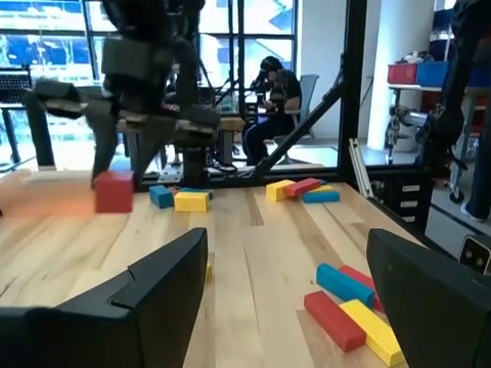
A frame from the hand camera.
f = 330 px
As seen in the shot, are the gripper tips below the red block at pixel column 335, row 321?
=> no
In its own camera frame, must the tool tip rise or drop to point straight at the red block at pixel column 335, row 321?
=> down
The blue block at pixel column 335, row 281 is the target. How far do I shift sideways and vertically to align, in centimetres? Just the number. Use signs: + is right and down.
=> [8, 18]
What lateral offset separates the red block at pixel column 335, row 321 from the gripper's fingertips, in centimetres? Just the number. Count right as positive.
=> 6
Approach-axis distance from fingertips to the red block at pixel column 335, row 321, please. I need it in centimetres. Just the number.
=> 16
